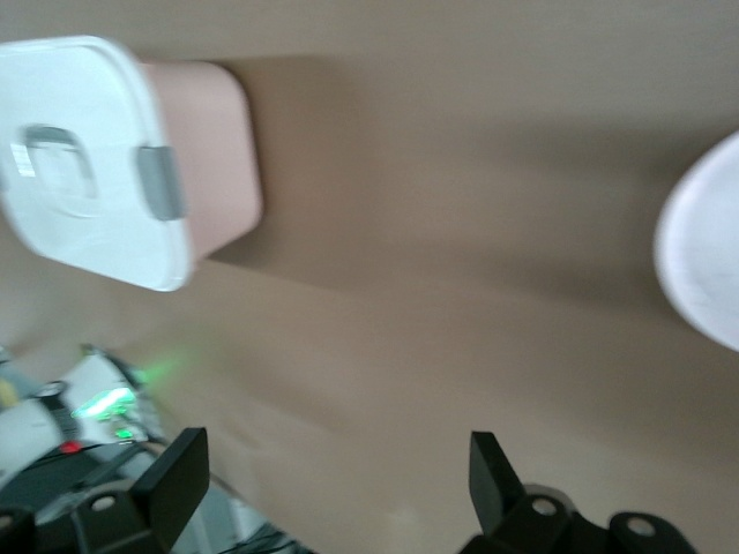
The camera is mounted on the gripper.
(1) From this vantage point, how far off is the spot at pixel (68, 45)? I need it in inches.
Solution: Approximately 14.9 inches.
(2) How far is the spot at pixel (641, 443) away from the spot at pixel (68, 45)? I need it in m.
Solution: Approximately 0.630 metres.
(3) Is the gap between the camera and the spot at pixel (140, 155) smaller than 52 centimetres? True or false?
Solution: True.
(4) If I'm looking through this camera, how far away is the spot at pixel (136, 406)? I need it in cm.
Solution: Approximately 97.4 centimetres.
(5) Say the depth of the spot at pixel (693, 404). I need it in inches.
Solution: Approximately 15.1 inches.
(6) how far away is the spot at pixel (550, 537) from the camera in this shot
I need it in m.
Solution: Approximately 0.094 metres.
